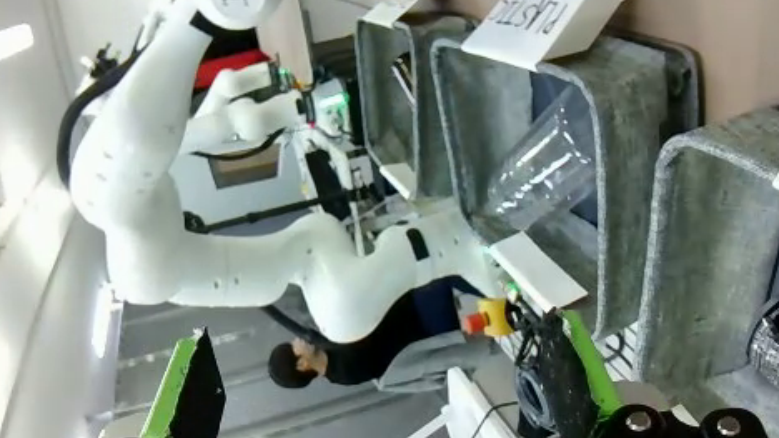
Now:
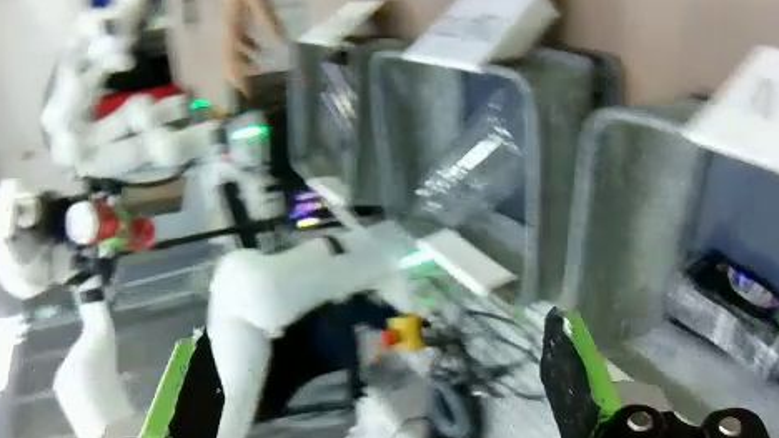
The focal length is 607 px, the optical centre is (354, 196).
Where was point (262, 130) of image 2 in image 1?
[342, 99]
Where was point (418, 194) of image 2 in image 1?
[489, 192]
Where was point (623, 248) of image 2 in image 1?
[700, 280]
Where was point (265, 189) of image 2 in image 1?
[353, 156]
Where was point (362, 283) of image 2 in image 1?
[444, 269]
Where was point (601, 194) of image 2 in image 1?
[674, 226]
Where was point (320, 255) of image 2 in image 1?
[396, 241]
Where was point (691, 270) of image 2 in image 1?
[773, 315]
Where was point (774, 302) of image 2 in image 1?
out of view
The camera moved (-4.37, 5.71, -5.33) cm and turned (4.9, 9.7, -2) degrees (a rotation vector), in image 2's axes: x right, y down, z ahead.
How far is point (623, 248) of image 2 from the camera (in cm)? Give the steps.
Match in image 1: (700, 280)
Lens distortion: too large to triangulate
Depth ≈ 45.7 cm
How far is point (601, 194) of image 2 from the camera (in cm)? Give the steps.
Match in image 1: (674, 226)
Lens distortion: too large to triangulate
Depth ≈ 42.0 cm
